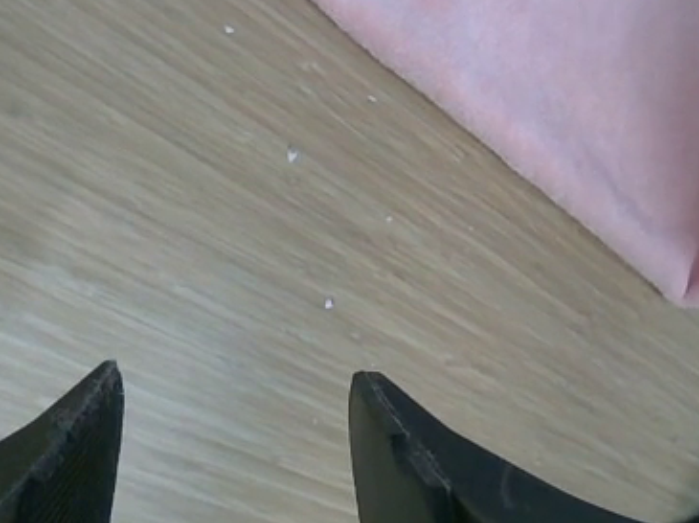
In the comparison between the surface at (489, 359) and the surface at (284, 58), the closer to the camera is the surface at (284, 58).
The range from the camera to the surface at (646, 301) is 20 in.
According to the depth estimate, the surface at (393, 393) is 5 in from the camera.
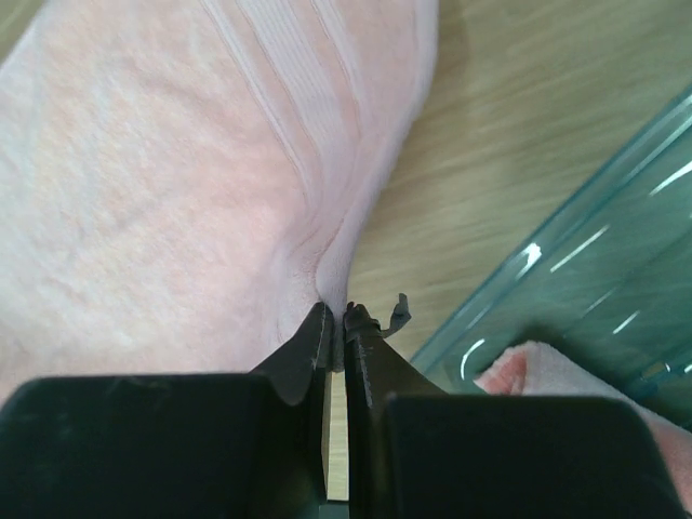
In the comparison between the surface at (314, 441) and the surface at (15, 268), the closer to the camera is the surface at (314, 441).
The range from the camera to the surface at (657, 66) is 8 in.
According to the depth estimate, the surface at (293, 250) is 13 in from the camera.
